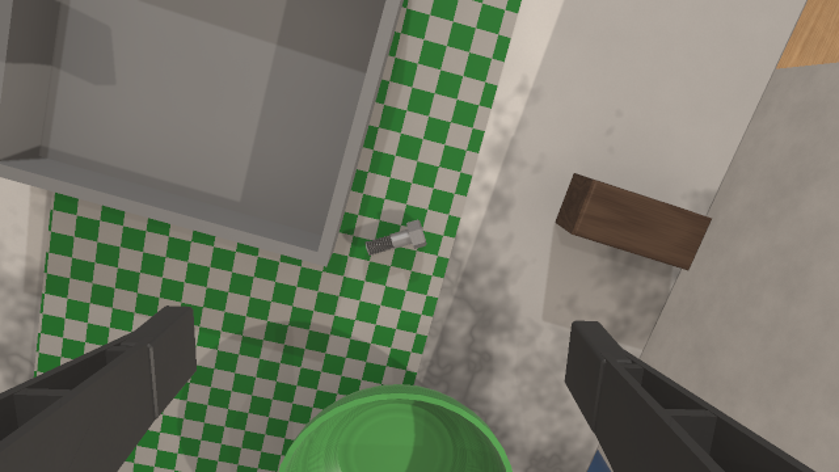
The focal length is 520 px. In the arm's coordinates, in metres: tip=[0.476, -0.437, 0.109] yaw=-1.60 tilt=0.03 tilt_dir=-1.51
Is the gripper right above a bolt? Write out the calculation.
Bolt: at (399, 239)
Where the gripper would land: (388, 245)
Offset right in the picture ≈ 0.005 m
Offset up in the picture ≈ 0.003 m
Picture right, in the arm's axes = (cos(yaw), sin(yaw)) = (cos(-1.60), sin(-1.60)) = (-0.029, -1.000)
Picture up, in the arm's axes = (-sin(yaw), cos(yaw)) = (1.000, -0.029)
Move = offset right * picture right + offset up * picture up = 0.005 * (-0.029, -1.000) + 0.003 * (1.000, -0.029) = (0.003, -0.005) m
Goal = tip + move = (0.476, -0.437) + (0.003, -0.005) = (0.479, -0.442) m
Length of the move = sqrt(0.003^2 + (-0.005)^2) = 0.006 m
Lined up (within 0.02 m)? 0.006 < 0.02, so yes
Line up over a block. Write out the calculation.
Block: at (632, 222)
Where the gripper would land: (388, 245)
Offset right in the picture ≈ 0.115 m
Offset up in the picture ≈ 0.020 m
Picture right, in the arm's axes = (cos(yaw), sin(yaw)) = (cos(-1.60), sin(-1.60)) = (-0.029, -1.000)
Picture up, in the arm's axes = (-sin(yaw), cos(yaw)) = (1.000, -0.029)
Move = offset right * picture right + offset up * picture up = 0.115 * (-0.029, -1.000) + 0.020 * (1.000, -0.029) = (0.017, -0.116) m
Goal = tip + move = (0.476, -0.437) + (0.017, -0.116) = (0.493, -0.553) m
Length of the move = sqrt(0.017^2 + (-0.116)^2) = 0.117 m
Lined up already (within 0.02 m)? 0.117 >= 0.02, so no
